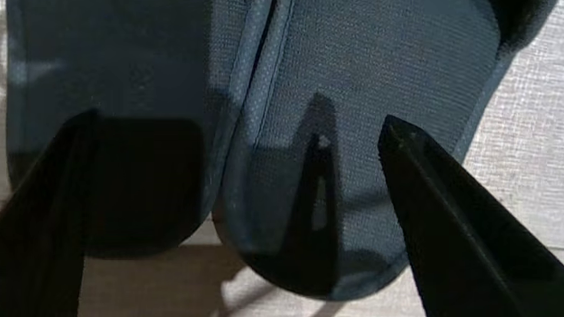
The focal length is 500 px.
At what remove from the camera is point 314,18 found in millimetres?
169

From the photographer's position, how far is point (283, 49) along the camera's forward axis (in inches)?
6.63

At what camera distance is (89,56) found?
0.511 feet

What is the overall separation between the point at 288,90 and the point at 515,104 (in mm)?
97

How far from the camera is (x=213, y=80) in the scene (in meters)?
0.165

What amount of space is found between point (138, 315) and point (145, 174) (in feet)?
0.215

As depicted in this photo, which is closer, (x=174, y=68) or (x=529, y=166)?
(x=174, y=68)

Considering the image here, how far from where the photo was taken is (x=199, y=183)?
0.174m

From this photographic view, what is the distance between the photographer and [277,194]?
179 millimetres

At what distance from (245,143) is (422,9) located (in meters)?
0.075

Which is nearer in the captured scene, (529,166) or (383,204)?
(383,204)

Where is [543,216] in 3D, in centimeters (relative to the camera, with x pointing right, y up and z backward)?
(10.9, -2.4, -22.8)

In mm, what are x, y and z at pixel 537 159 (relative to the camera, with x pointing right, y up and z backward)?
(102, 0, -219)

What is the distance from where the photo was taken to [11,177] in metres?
0.166

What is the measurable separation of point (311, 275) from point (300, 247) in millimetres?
11

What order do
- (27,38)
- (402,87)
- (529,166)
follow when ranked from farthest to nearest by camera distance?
(529,166), (402,87), (27,38)

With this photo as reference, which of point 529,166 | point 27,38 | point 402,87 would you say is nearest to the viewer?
point 27,38

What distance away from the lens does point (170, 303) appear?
7.83 inches

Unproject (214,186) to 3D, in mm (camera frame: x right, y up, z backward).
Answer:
(-24, -10, -177)

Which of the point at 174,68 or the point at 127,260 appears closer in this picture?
the point at 174,68

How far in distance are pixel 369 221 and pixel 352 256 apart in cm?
1.4

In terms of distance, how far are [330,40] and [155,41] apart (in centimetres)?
5.8

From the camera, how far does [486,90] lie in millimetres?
192
